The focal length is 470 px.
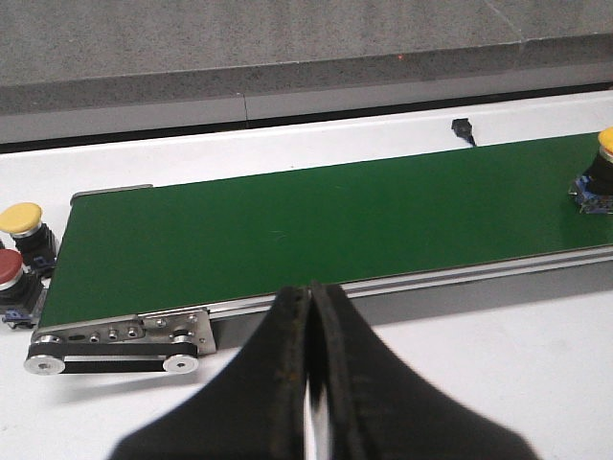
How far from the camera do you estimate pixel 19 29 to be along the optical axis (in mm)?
675

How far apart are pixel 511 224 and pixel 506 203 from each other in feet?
0.087

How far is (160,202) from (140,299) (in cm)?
11.1

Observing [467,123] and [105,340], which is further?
[467,123]

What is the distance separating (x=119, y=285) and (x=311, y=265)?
0.159 metres

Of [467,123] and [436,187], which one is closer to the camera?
[436,187]

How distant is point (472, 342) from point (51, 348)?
34.3cm

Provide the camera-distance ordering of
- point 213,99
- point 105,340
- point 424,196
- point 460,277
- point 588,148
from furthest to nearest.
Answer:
point 213,99 → point 588,148 → point 424,196 → point 460,277 → point 105,340

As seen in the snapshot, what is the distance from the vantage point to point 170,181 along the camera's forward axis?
57.9 centimetres

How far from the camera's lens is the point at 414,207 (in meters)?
0.442

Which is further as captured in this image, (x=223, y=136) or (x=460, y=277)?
(x=223, y=136)

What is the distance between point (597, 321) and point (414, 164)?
22.0 cm

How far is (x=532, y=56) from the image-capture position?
62.9cm

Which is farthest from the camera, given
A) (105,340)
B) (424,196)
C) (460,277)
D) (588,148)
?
(588,148)

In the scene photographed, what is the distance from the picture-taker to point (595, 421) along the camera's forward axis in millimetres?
369

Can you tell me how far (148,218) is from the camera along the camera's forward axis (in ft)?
1.448

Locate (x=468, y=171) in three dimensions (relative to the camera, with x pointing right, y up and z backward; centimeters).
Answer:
(16.2, 3.8, -47.4)

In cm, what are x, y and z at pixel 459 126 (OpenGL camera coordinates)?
(20.1, 10.8, -62.5)

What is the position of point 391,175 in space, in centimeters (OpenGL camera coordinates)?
(8.5, 3.3, -47.4)

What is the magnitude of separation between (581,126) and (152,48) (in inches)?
22.84

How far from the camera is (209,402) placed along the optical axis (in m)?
0.066

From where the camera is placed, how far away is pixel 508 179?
46.3 centimetres

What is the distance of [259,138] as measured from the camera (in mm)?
639
